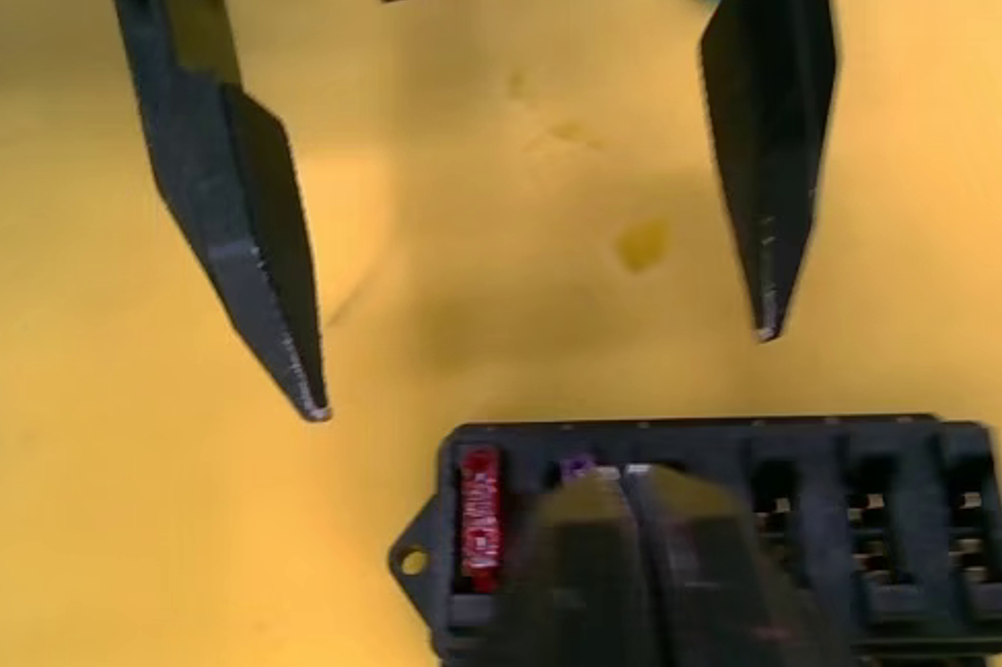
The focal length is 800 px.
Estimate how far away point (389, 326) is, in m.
0.165
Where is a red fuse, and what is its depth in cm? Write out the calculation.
Position in the image: (482, 530)
Endpoints: (481, 447), (481, 591)
Size in the image = 591 - 447 = 144 px
Actual size ≈ 2.3 cm
Distance = focal length × actual size / size in the image = 800 × 2.3 / 144 = 12.8 cm
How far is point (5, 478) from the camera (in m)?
0.160
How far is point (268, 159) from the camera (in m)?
0.121
